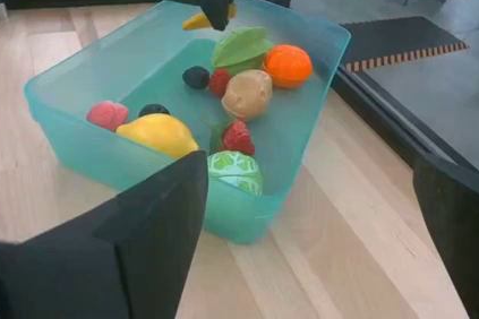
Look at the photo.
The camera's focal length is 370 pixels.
[request] Should a gripper that must stay clear of the tan potato avoid moving left from the yellow lemon, as seen by the camera?
(A) yes
(B) no
[reply] B
[request] Reading the image from its right edge, does the yellow lemon come later than the tan potato?
(A) no
(B) yes
[reply] B
